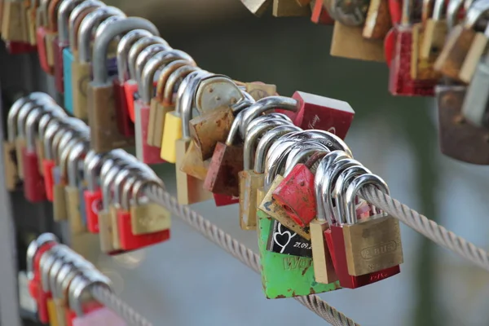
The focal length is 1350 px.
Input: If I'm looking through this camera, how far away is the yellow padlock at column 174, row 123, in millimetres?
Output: Approx. 979 millimetres.
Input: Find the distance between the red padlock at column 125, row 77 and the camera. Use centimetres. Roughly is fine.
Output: Approx. 106 centimetres.
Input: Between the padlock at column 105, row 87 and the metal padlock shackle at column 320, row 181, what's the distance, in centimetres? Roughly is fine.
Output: Approx. 32 centimetres.
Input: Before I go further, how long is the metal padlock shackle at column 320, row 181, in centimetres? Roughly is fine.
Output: Approx. 4 centimetres.
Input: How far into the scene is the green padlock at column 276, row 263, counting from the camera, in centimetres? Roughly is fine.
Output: Approx. 85 centimetres.
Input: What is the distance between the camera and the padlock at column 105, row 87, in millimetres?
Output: Approx. 1080 millimetres.
